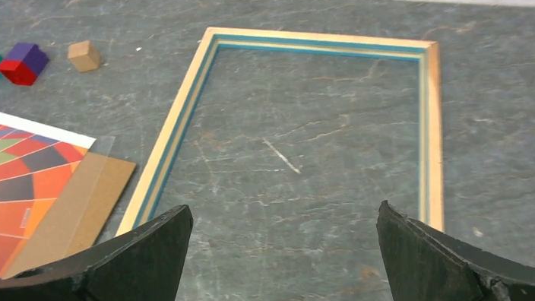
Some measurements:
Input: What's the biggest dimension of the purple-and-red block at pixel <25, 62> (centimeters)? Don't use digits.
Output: Seven centimetres
